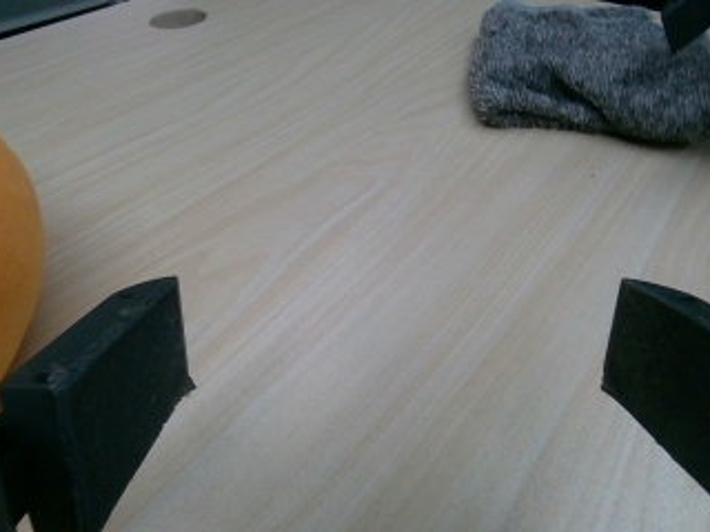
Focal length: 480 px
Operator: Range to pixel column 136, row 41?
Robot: Seen from the camera, pixel column 136, row 41 lies at a depth of 387 mm.
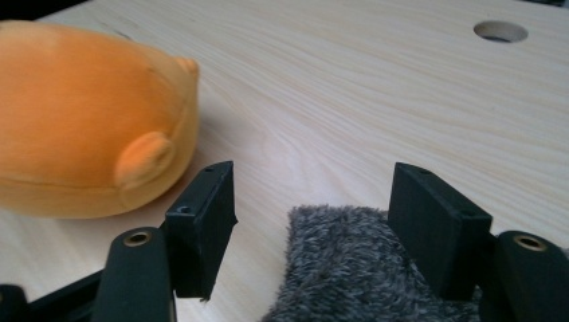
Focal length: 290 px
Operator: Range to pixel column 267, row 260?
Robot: Seen from the camera, pixel column 267, row 260 lies at a depth of 166 mm.
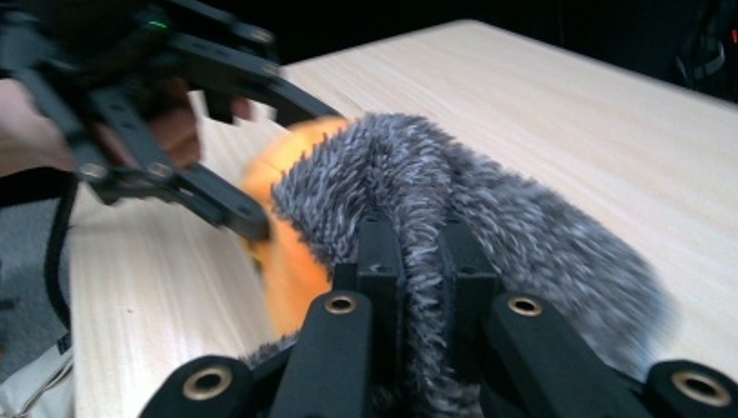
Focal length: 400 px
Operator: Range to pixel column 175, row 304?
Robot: Seen from the camera, pixel column 175, row 304 lies at a depth of 250 mm.
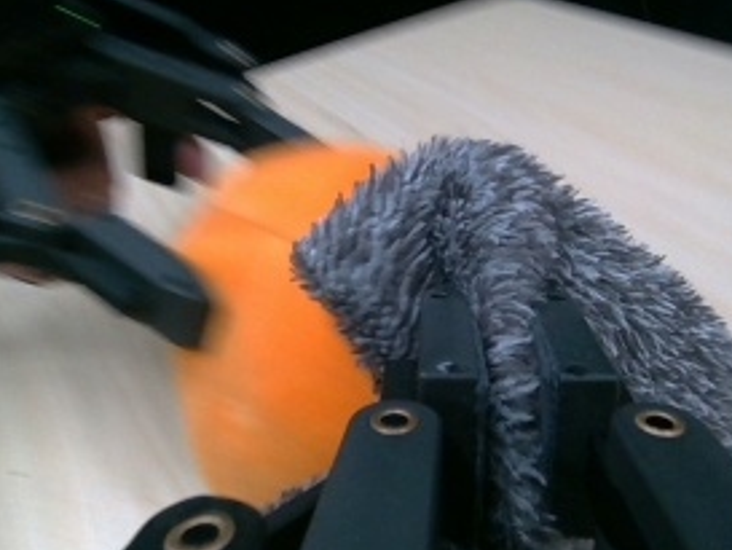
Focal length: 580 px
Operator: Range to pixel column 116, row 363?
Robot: Seen from the camera, pixel column 116, row 363 lies at a depth of 289 mm.
